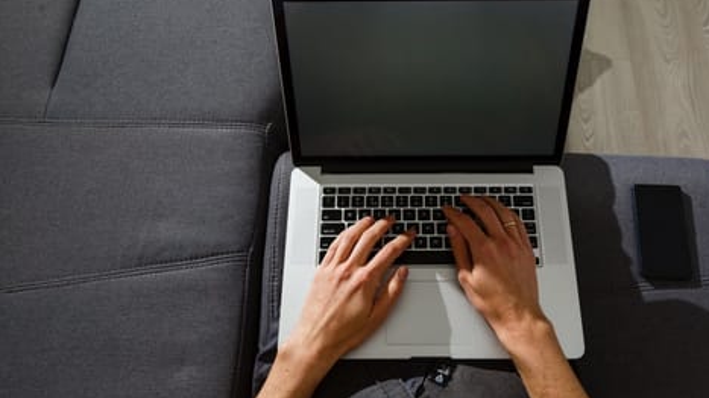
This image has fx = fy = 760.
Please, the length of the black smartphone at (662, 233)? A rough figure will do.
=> 13 cm
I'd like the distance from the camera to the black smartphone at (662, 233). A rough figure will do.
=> 103 cm
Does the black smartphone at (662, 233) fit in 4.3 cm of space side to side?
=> no
